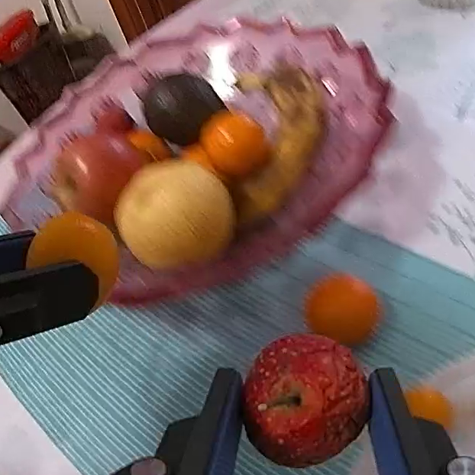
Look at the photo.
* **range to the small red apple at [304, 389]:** 10.4 centimeters.
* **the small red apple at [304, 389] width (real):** 3.0 centimeters.
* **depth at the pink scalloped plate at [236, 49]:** 36.6 centimeters.
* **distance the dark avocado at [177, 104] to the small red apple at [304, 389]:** 28.0 centimeters.
